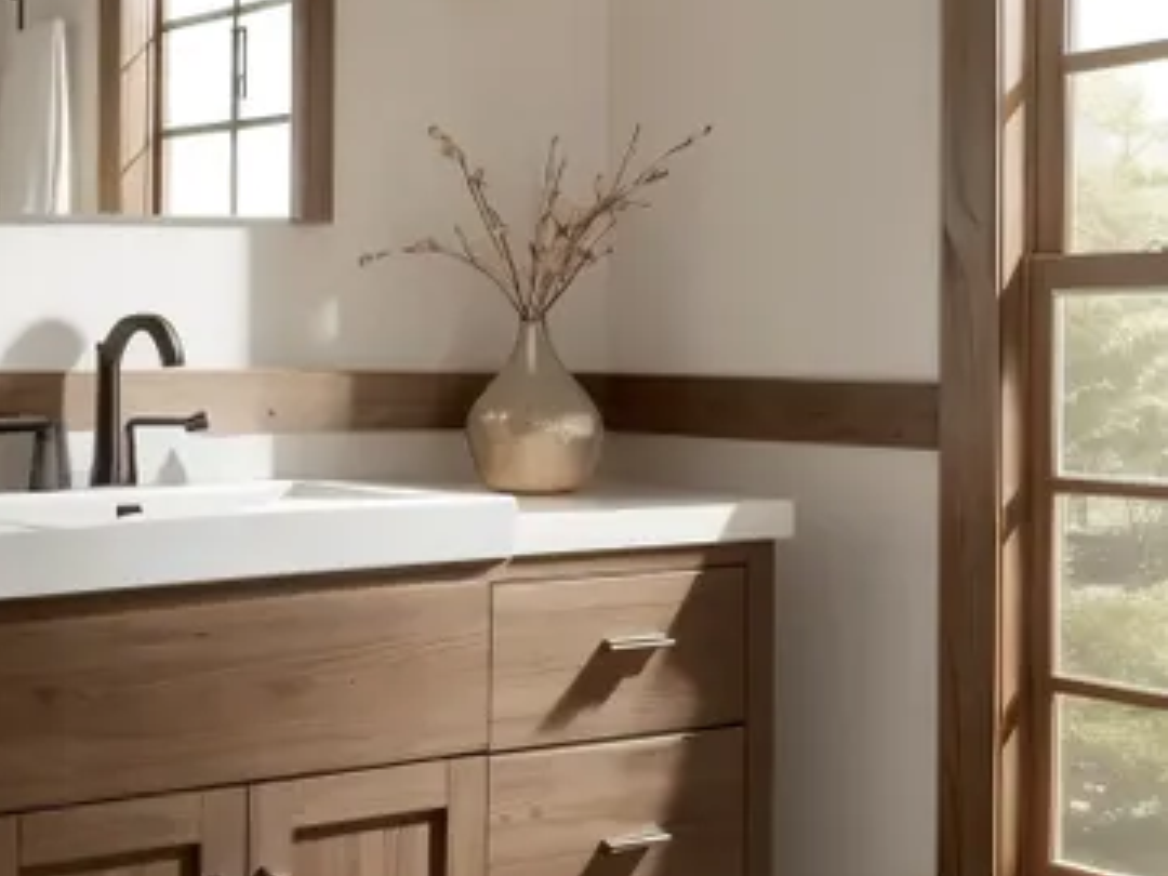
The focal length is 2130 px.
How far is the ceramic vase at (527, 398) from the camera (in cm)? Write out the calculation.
Edge pixels: (535, 320), (535, 497)
Real size ≈ 23.3 cm
Size in pixels = 497 − 320 = 177 px
Distance from the camera = focal length × real size ÷ size in pixels = 2130 × 23.3 ÷ 177 = 280.4 cm
